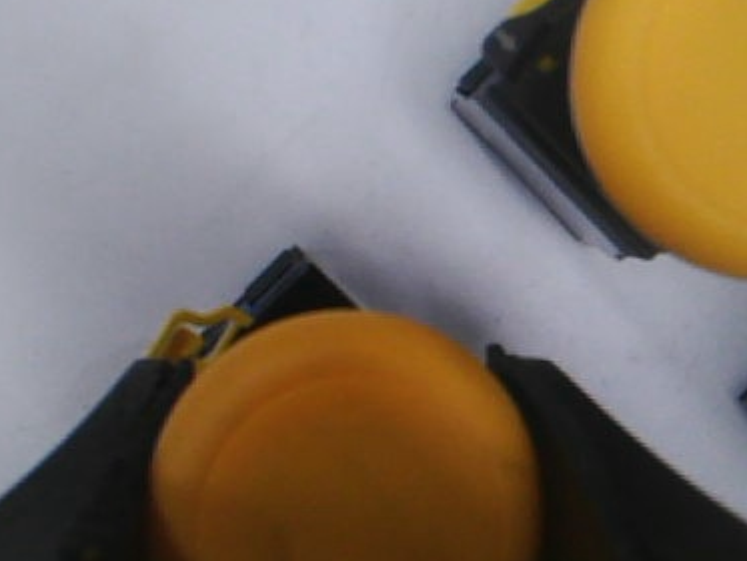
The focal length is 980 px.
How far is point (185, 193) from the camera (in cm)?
16.3
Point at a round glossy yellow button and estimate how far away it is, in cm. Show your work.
Position in the image: (343, 509)
Edges: (153, 515), (539, 515)
Apparent size = 539 - 153 = 386 px
True size ≈ 3.7 cm
Depth = focal length · true size / apparent size = 980 · 3.7 / 386 = 9.4 cm
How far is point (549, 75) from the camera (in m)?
0.12
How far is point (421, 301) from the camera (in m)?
0.17
